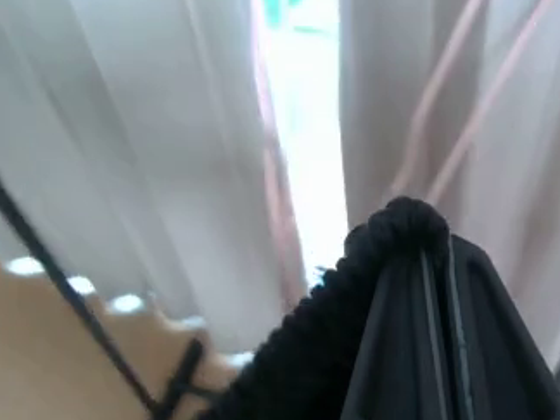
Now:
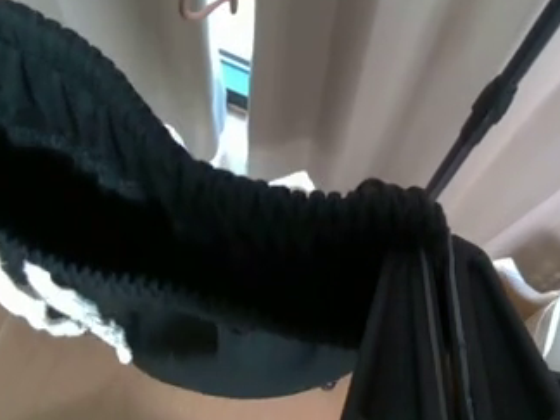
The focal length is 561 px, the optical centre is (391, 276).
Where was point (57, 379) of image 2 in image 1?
out of view
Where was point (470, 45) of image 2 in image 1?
out of view
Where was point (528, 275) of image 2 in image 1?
out of view
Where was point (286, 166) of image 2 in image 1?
hidden
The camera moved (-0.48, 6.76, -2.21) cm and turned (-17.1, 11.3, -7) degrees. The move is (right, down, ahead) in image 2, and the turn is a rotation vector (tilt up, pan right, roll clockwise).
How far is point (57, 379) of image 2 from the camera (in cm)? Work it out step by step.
Match in image 1: out of view, so can't triangulate
Depth by eye ≈ 104.8 cm
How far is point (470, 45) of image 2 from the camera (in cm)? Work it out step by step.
Match in image 1: out of view, so can't triangulate
Depth by eye ≈ 83.0 cm
